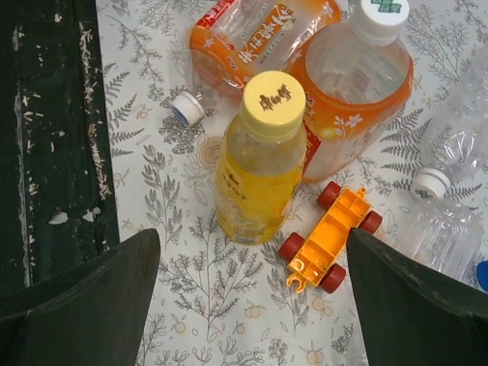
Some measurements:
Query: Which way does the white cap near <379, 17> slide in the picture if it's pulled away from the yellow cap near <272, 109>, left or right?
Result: Right
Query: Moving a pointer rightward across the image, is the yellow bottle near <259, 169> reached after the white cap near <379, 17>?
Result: No
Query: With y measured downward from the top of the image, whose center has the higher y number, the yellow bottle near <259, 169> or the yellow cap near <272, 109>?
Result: The yellow bottle
